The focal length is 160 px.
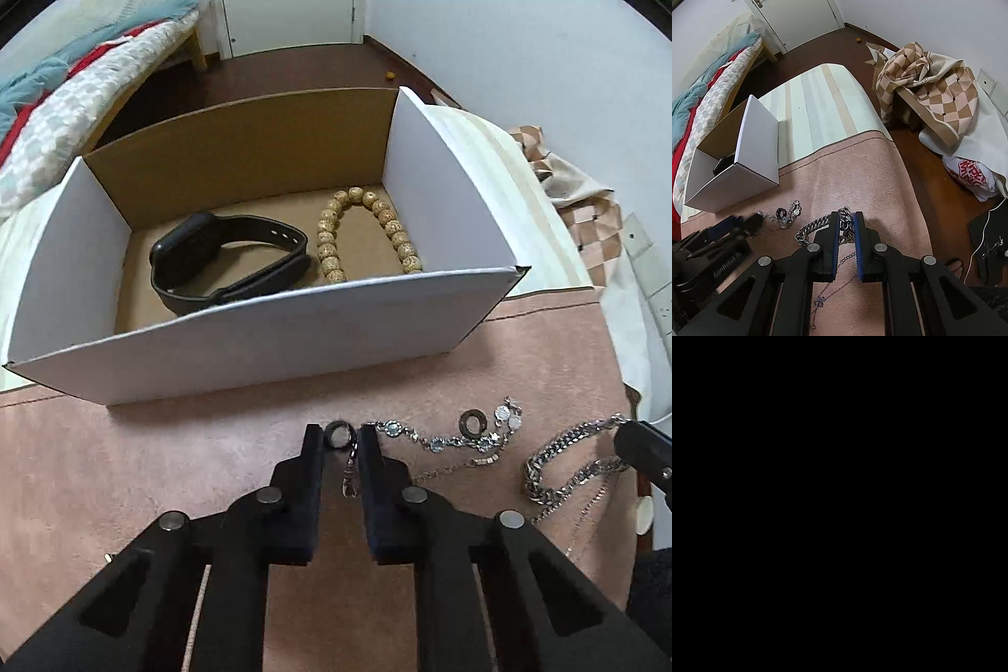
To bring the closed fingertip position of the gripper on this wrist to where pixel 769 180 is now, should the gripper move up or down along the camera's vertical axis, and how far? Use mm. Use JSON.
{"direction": "up", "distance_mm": 29}

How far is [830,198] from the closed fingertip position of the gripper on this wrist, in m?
0.040

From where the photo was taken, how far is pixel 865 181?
0.157m

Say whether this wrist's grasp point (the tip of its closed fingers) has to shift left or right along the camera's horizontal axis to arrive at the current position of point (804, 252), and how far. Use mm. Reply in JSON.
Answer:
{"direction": "left", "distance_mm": 24}

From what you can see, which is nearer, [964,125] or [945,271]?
[945,271]

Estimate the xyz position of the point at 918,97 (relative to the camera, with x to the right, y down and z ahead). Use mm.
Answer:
(265, -246, 462)

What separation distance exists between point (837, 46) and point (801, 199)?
1.661m

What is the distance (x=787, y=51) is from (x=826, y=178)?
2.369 metres

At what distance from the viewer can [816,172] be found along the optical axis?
0.180m

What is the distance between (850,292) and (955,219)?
1.721 feet

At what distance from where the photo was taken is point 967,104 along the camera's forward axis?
1.158 feet

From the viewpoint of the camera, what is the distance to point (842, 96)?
21.5cm

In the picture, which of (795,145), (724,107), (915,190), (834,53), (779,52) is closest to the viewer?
(795,145)

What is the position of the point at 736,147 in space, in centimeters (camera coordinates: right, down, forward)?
(-10.6, -2.2, 13.9)

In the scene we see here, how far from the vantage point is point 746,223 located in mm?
153

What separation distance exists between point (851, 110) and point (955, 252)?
0.571 m

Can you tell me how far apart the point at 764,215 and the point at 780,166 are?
2.70 inches

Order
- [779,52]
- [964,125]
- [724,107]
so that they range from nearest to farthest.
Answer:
[964,125] → [724,107] → [779,52]

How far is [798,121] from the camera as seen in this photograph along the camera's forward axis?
0.227 meters

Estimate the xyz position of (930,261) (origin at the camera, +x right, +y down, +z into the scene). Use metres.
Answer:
(0.042, 0.043, 0.056)

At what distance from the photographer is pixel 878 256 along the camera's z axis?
0.068 meters

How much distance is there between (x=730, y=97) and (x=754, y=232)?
0.893 m

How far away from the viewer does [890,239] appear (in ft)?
0.419

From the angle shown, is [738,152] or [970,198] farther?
[970,198]

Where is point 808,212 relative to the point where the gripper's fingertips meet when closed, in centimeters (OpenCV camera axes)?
(-4.1, 0.5, 3.6)

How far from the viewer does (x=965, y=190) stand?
1.517 feet

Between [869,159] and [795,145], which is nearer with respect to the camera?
[869,159]
